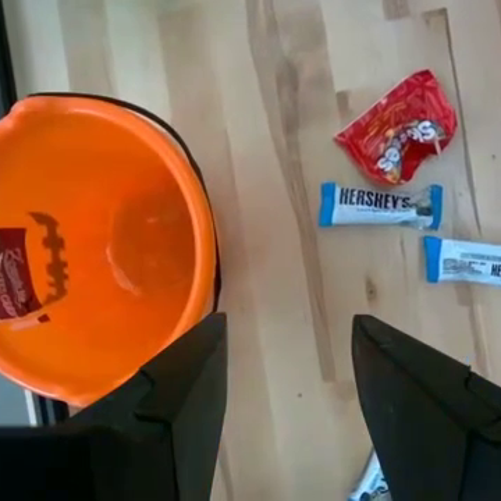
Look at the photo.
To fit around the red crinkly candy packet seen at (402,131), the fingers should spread 8 centimeters.
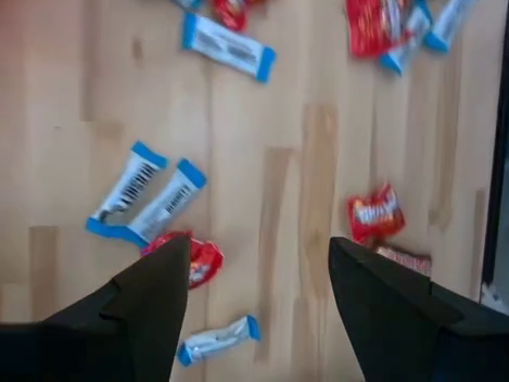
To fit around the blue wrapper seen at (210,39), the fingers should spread 3 centimeters.
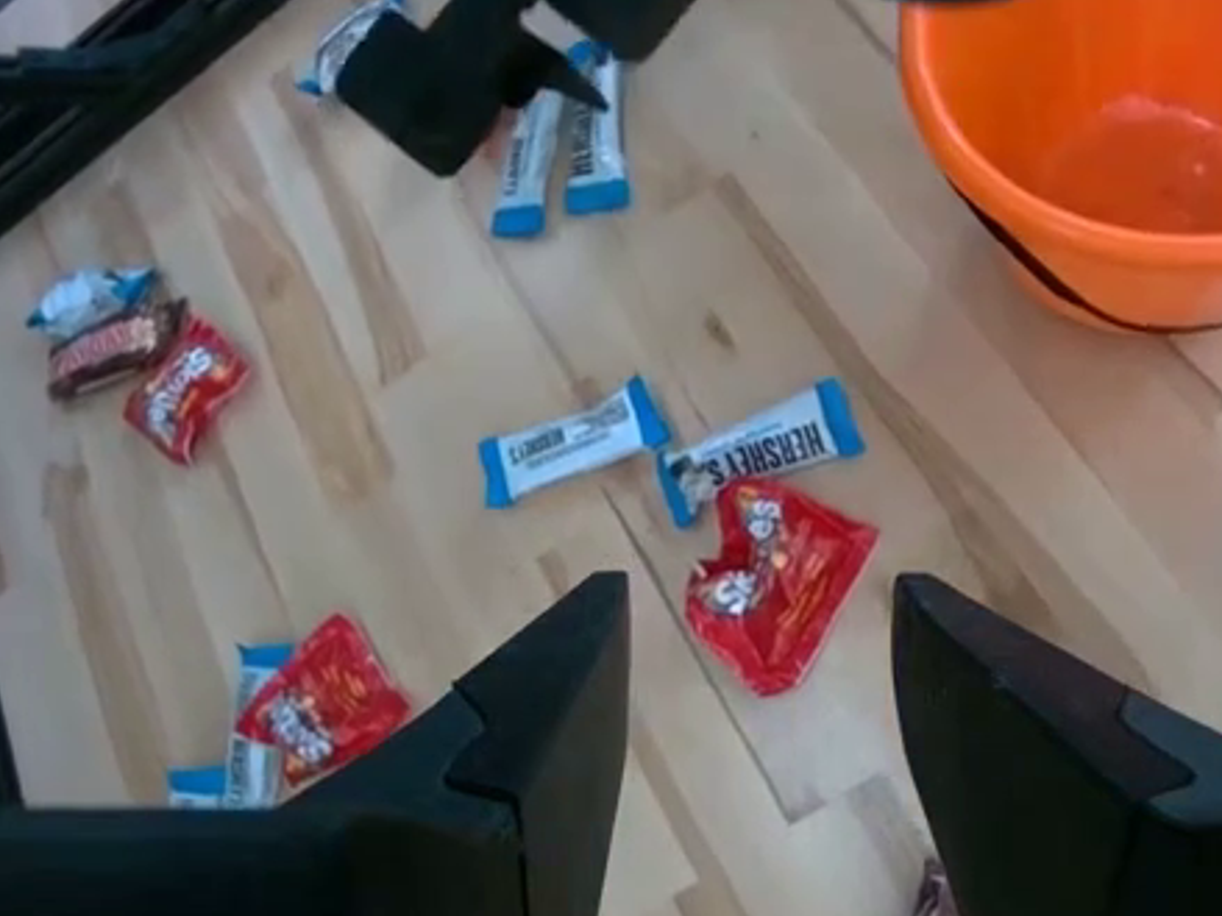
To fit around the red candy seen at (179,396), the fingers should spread 4 centimeters.
